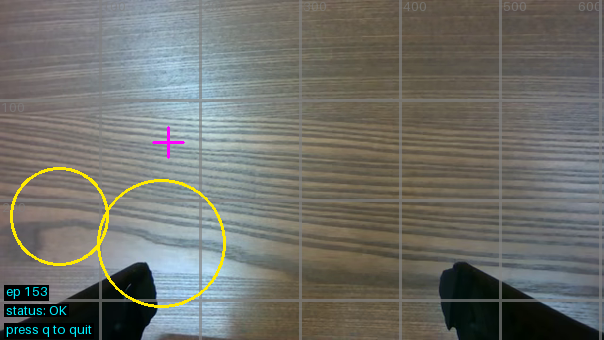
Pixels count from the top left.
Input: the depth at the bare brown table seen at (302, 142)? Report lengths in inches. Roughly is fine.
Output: 11
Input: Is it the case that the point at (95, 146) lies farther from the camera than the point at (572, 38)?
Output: Yes.
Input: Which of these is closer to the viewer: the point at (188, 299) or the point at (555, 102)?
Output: point at (555, 102)
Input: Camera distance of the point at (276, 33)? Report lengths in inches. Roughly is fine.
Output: 11
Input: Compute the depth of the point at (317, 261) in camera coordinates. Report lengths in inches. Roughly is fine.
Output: 11
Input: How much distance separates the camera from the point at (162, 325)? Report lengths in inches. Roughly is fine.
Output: 12
